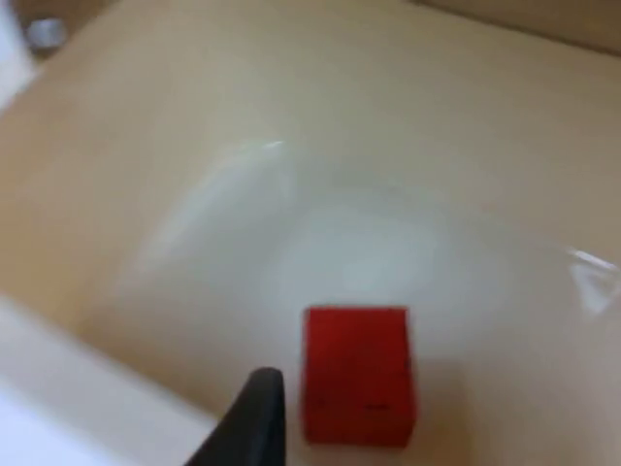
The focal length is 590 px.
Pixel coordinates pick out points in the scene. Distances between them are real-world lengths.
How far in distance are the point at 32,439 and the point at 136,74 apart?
0.589 feet

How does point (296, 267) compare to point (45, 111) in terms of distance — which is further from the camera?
point (296, 267)

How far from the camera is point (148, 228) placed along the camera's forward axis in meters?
0.335

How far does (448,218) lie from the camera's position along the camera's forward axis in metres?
0.355

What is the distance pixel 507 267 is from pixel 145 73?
0.220m

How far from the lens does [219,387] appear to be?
0.295 meters

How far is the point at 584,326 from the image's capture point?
0.313m

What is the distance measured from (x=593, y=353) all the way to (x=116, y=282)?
0.833ft

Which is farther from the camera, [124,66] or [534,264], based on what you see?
[534,264]

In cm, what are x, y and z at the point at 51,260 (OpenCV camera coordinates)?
(-12.3, 0.5, 28.6)

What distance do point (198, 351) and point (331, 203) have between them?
12.1 cm

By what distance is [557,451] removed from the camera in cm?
27.6

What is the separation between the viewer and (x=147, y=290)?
0.324 metres

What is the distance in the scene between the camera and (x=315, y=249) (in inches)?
13.45

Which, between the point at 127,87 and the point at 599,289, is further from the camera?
the point at 599,289

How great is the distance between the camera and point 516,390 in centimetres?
29.4

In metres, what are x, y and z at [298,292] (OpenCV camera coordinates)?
(-0.006, 0.023, 0.324)
